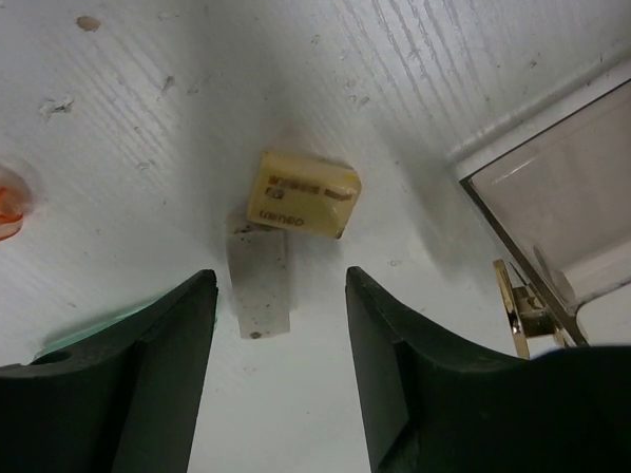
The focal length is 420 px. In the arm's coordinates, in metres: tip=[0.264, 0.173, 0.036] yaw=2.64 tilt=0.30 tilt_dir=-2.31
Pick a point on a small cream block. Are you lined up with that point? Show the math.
Small cream block: pixel (256, 246)
Where the gripper would land: (280, 272)
Error right in the picture ≈ -0.008 m
Error up in the picture ≈ 0.014 m
Picture right, in the arm's axes = (cos(yaw), sin(yaw)) = (cos(2.64), sin(2.64)) = (-0.877, 0.481)
Picture up, in the arm's axes = (-sin(yaw), cos(yaw)) = (-0.481, -0.877)
Move = error right × picture right + error up × picture up = -0.008 × (-0.877, 0.481) + 0.014 × (-0.481, -0.877) = (0.000, -0.016) m
Target = tip + move = (0.264, 0.173) + (0.000, -0.016) = (0.264, 0.157) m
Distance to move = √(0.000² + (-0.016)²) = 0.016 m
Lined up (within 0.02 m)? 0.016 < 0.02, so yes
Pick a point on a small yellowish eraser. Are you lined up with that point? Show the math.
Small yellowish eraser: pixel (306, 193)
Where the gripper would land: (280, 272)
Error right in the picture ≈ 0.009 m
Error up in the picture ≈ 0.035 m
Picture right, in the arm's axes = (cos(yaw), sin(yaw)) = (cos(2.64), sin(2.64)) = (-0.877, 0.481)
Picture up, in the arm's axes = (-sin(yaw), cos(yaw)) = (-0.481, -0.877)
Move = error right × picture right + error up × picture up = 0.009 × (-0.877, 0.481) + 0.035 × (-0.481, -0.877) = (-0.025, -0.026) m
Target = tip + move = (0.264, 0.173) + (-0.025, -0.026) = (0.239, 0.147) m
Distance to move = √((-0.025)² + (-0.026)²) = 0.036 m
Lined up (within 0.02 m)? 0.036 ≥ 0.02, so no
